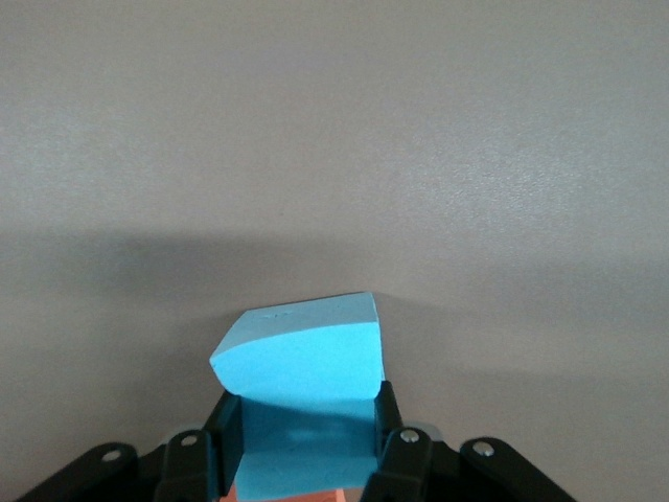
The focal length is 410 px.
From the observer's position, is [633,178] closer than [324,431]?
No

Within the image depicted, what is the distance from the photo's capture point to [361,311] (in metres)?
0.155

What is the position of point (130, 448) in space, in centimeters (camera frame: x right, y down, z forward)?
(-5.7, 5.4, 11.0)

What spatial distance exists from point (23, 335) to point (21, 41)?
0.460 feet

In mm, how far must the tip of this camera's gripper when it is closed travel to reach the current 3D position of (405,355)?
59

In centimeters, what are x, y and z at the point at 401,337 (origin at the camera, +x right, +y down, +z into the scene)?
(3.2, 4.2, 20.0)

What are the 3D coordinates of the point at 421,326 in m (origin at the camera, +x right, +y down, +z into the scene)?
(0.042, 0.037, 0.200)

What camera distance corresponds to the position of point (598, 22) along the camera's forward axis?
189mm

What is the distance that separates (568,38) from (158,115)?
198mm

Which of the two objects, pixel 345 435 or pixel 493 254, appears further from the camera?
pixel 493 254

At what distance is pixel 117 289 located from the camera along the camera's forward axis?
0.639ft

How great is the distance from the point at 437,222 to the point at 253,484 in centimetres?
13.6

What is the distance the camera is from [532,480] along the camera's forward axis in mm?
94

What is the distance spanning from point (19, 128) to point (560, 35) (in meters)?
0.262

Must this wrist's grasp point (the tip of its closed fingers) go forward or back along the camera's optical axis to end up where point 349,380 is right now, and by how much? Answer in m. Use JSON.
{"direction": "back", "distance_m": 0.027}

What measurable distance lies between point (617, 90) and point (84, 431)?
0.309m

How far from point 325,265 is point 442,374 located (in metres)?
0.080

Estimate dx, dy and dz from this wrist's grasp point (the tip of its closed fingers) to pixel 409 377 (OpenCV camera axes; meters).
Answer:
(0.047, 0.002, 0.038)

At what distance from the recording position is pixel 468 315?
20.0 centimetres

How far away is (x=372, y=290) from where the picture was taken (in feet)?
0.650

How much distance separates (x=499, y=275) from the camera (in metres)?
0.198

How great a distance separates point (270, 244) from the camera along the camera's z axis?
0.639 ft

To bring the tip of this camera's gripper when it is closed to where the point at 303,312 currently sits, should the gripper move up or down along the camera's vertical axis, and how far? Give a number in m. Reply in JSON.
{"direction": "up", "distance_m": 0.035}

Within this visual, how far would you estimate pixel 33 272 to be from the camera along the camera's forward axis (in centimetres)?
19.5

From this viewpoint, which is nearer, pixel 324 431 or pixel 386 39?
pixel 324 431
